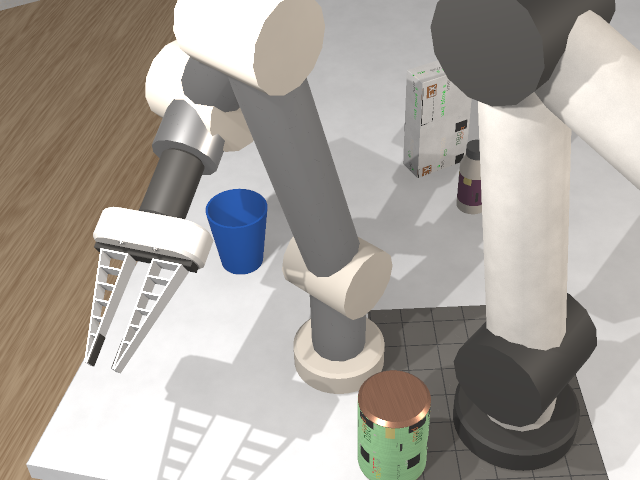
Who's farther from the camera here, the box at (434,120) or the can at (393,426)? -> I think the box.
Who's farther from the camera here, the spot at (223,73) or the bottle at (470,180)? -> I think the bottle at (470,180).
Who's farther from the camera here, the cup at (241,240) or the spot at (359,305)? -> I think the cup at (241,240).
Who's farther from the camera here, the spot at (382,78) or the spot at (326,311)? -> I think the spot at (382,78).
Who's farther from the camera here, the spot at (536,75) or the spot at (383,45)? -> I think the spot at (383,45).
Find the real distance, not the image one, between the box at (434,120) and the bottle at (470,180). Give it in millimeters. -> It's about 110 mm.
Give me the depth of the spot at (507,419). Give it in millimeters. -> Depth: 962 mm.
